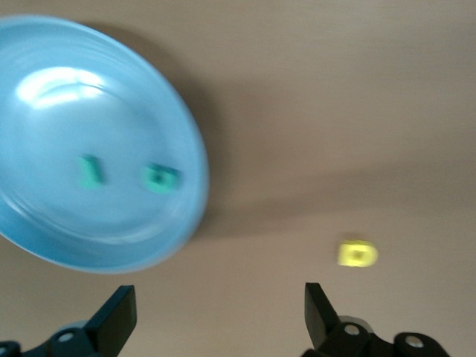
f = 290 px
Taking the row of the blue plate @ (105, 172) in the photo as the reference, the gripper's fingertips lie below it.
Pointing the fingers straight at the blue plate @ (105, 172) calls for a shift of 10.1 centimetres to the left and 6.3 centimetres up.
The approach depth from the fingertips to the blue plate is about 7.8 centimetres.
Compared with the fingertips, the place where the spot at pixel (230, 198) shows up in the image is higher.
